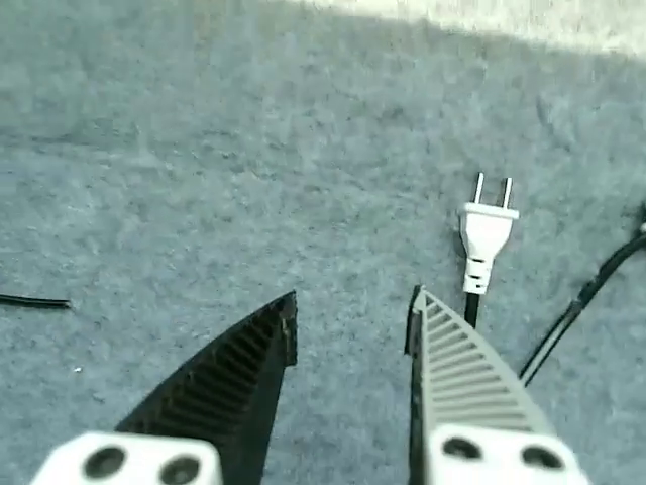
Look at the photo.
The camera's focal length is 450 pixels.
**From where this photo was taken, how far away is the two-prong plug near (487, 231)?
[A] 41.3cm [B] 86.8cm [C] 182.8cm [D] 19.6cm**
D

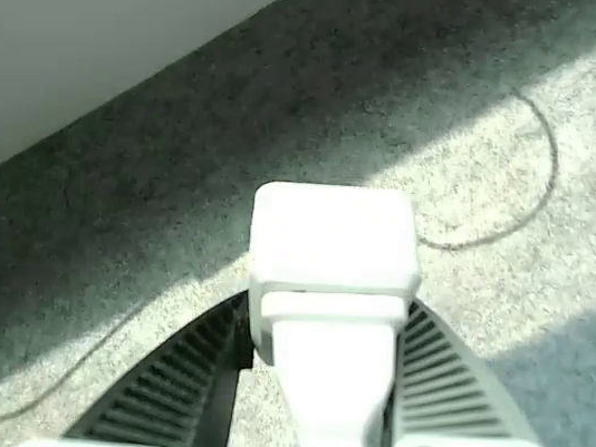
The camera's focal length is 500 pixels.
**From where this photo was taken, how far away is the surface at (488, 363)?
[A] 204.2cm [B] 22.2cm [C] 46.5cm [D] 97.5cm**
B

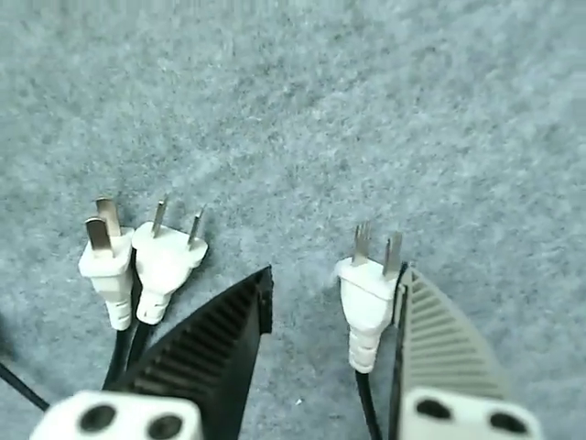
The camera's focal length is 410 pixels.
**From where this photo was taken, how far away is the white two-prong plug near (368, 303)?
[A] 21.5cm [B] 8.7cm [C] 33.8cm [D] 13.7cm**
D

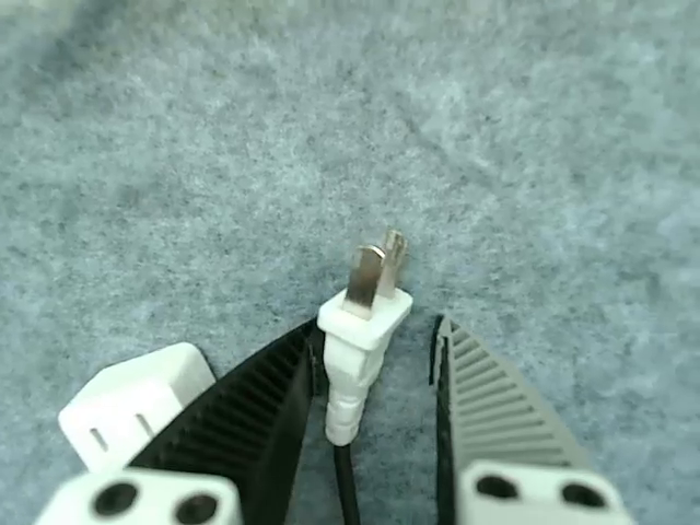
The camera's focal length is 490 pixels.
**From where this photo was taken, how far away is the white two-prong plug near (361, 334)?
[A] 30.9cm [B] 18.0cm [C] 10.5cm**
C

